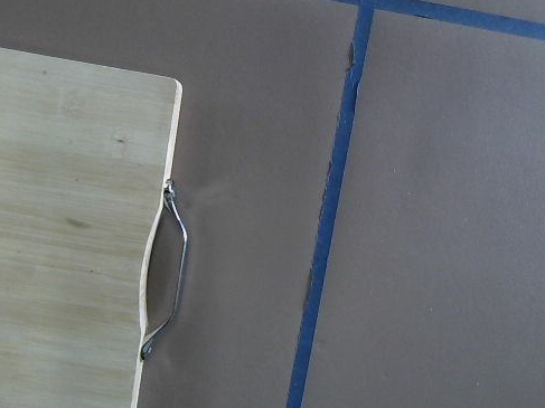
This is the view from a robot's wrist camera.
estimated 3D distance, the spot at pixel (385, 181) to the spot at pixel (417, 60):
8 centimeters
the spot at pixel (157, 305) depth estimate:
35 centimeters
estimated depth of the spot at pixel (385, 181):
34 centimeters
the spot at pixel (113, 13) distance to camera:
34 centimeters
depth to the spot at pixel (264, 325):
35 centimeters
the spot at pixel (18, 288) depth value:
34 centimeters
